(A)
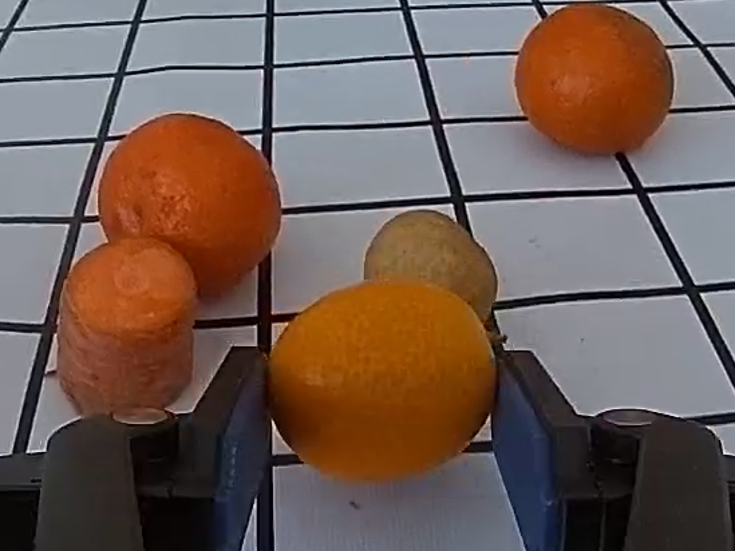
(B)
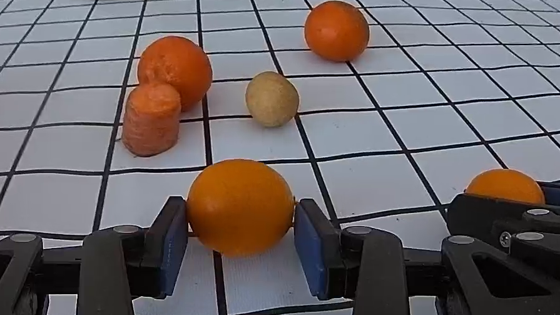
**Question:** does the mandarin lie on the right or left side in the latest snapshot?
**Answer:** left

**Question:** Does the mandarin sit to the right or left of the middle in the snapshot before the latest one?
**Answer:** right

